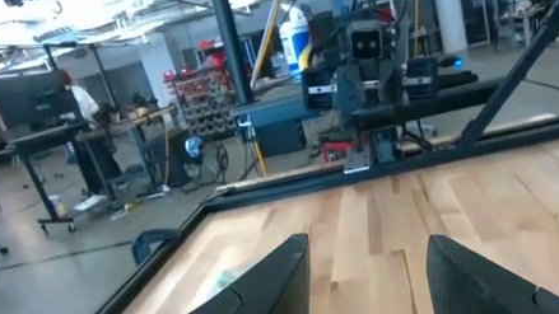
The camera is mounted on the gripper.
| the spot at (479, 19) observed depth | 3.62 meters |
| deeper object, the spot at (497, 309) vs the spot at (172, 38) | the spot at (172, 38) |
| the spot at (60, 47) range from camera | 4.01 meters |
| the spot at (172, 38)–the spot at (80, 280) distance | 2.49 meters |
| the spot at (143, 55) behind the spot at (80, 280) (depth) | 1.66 meters |
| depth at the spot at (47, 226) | 3.57 meters |
